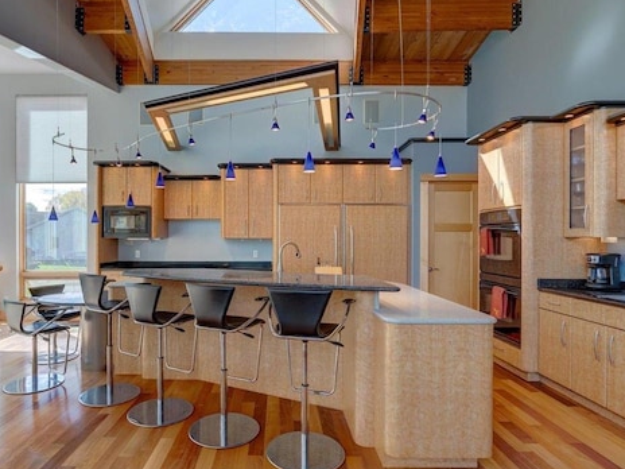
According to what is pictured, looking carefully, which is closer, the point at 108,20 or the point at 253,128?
the point at 108,20

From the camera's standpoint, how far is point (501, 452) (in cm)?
273

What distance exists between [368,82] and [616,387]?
4843 mm

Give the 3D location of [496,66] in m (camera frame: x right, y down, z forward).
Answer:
(2.41, -2.23, 5.67)

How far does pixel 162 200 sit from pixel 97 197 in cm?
90

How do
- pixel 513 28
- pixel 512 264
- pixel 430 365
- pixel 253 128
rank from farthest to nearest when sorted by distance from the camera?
pixel 253 128 > pixel 513 28 > pixel 512 264 > pixel 430 365

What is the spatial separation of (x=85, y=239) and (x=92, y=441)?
4.49 metres

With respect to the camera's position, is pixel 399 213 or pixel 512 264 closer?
pixel 512 264

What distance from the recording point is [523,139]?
4017 millimetres

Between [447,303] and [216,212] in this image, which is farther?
[216,212]

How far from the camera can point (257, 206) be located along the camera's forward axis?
5.79 m

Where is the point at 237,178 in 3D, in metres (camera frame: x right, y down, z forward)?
(-1.10, -0.81, 5.76)

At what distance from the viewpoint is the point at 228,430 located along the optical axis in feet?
9.04

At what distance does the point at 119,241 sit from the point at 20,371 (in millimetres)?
2569

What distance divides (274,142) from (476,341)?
179 inches

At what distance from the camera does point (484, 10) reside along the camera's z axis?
515cm

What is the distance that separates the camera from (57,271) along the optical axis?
610cm

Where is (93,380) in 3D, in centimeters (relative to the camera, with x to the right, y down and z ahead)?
(-208, 139, 364)

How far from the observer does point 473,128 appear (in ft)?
20.5

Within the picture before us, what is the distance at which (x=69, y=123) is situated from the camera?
606cm

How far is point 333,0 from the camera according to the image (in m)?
5.75

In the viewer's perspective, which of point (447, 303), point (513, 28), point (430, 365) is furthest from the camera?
point (513, 28)

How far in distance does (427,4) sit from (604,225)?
10.5 feet
